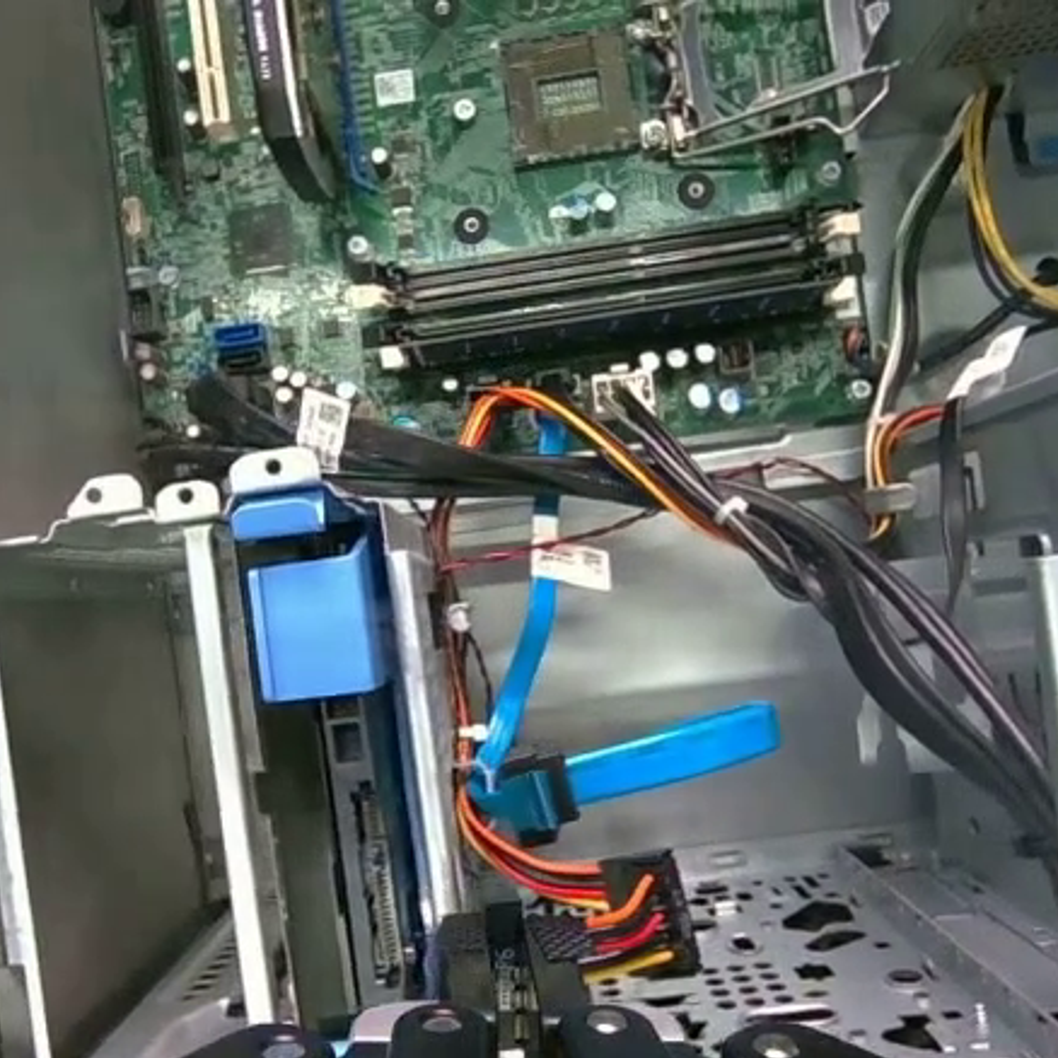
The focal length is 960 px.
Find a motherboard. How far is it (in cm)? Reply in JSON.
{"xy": [394, 206], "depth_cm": 32.4}
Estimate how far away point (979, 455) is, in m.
0.25
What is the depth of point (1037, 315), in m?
0.28
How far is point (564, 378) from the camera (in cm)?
29.8
